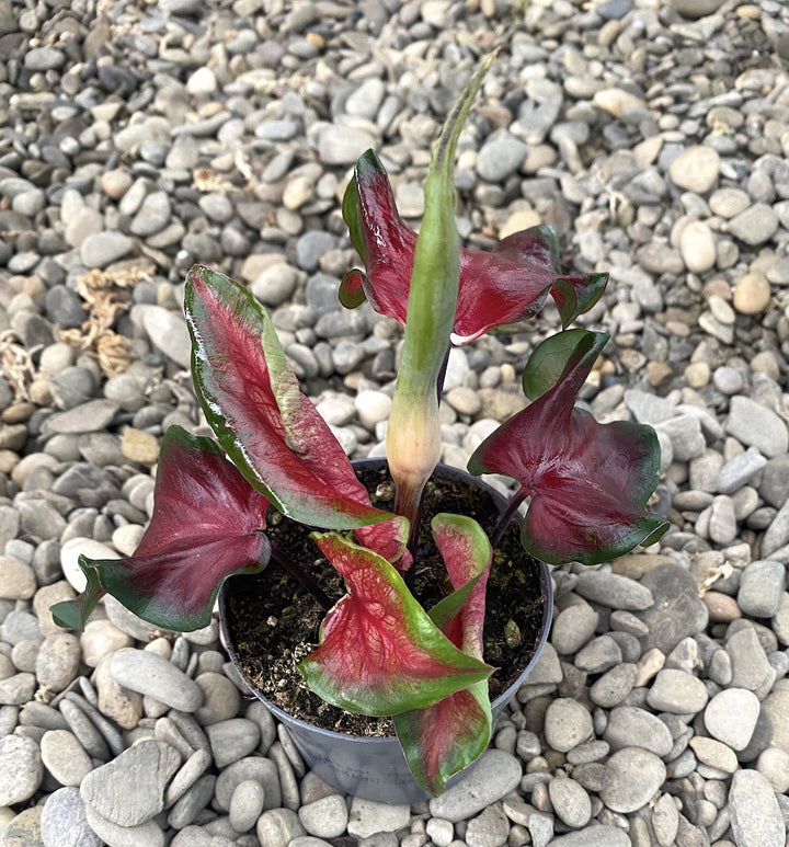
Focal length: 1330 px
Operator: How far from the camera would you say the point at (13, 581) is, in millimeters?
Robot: 636
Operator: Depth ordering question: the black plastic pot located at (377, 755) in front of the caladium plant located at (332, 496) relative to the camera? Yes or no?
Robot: no
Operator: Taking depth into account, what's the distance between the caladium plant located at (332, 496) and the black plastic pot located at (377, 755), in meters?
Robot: 0.128
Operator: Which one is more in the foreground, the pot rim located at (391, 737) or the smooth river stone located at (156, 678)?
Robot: pot rim
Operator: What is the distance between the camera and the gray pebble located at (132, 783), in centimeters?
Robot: 54.5
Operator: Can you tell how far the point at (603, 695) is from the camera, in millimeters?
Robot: 597
